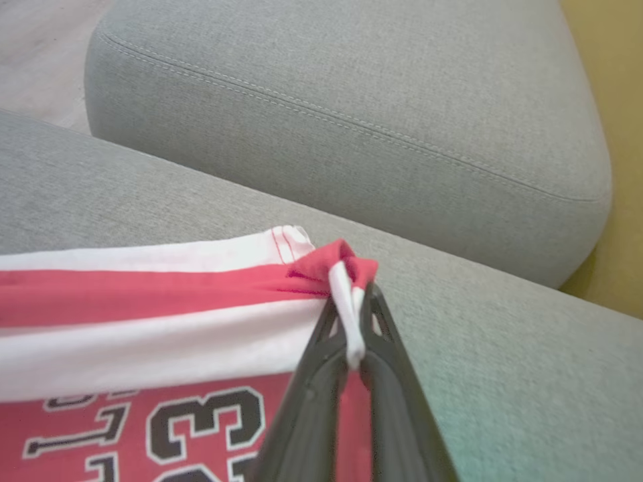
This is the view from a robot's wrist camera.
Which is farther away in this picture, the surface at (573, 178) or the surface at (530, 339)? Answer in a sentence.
The surface at (573, 178) is further.
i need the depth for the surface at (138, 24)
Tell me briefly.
31.7 cm or so.
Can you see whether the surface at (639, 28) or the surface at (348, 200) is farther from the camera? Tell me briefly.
the surface at (639, 28)
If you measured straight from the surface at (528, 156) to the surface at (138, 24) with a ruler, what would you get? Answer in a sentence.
It's about 37.1 cm.
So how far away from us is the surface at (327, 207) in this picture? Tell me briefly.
Around 32.7 cm.
